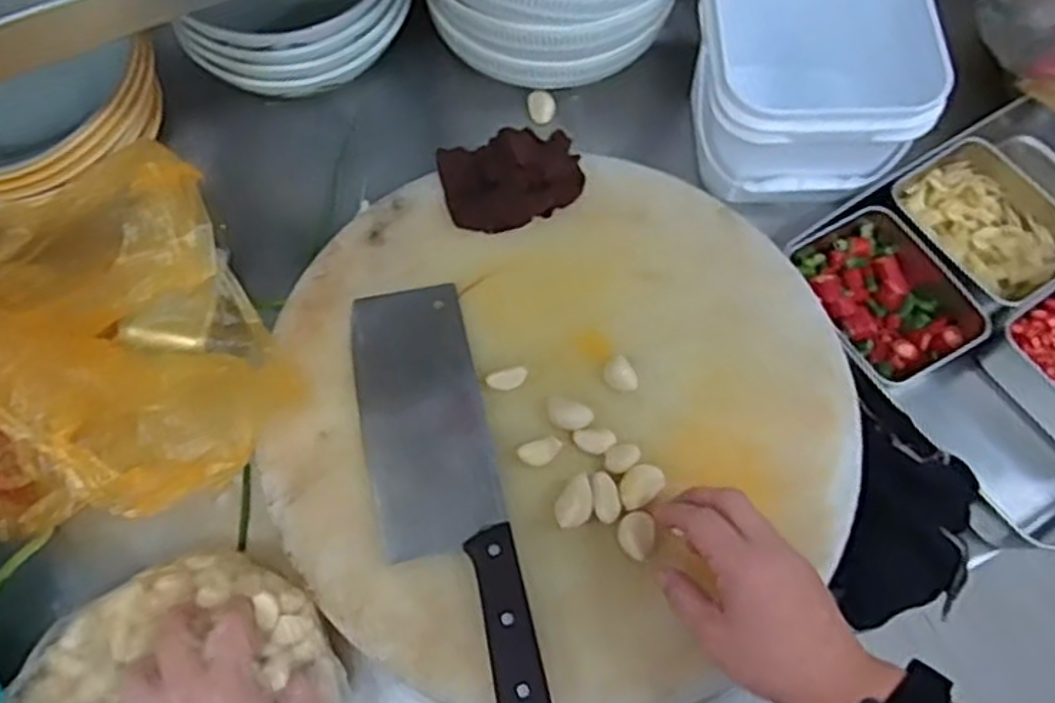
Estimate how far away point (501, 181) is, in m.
0.632
